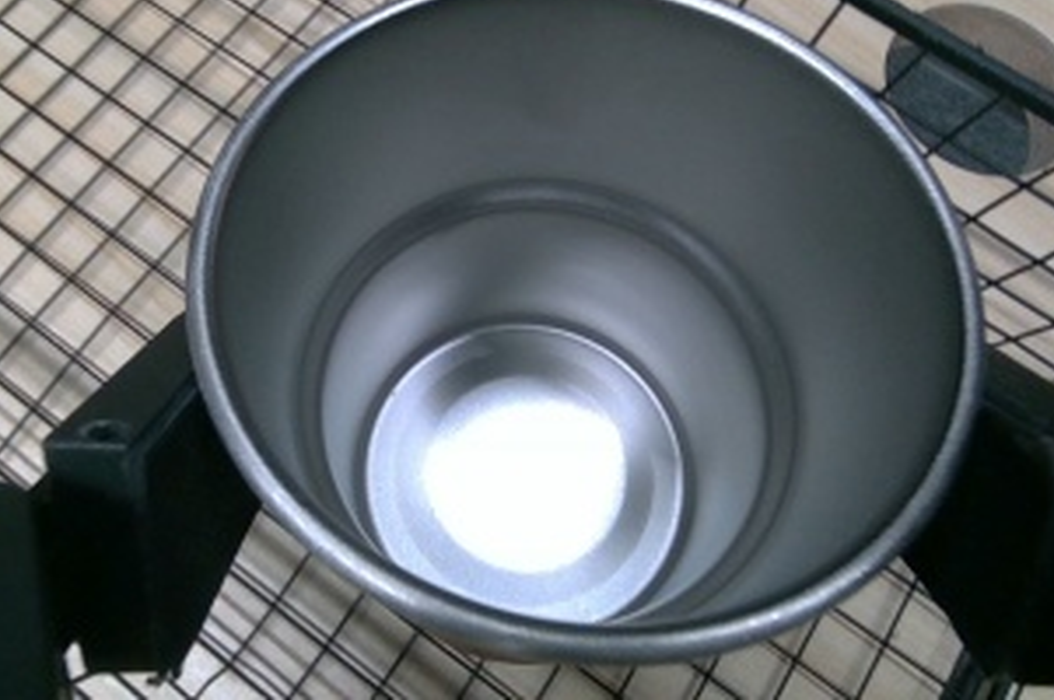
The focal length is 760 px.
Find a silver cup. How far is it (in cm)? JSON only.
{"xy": [586, 302], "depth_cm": 12.3}
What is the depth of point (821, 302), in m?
0.090
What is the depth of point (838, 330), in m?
0.088
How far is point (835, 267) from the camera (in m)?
0.087
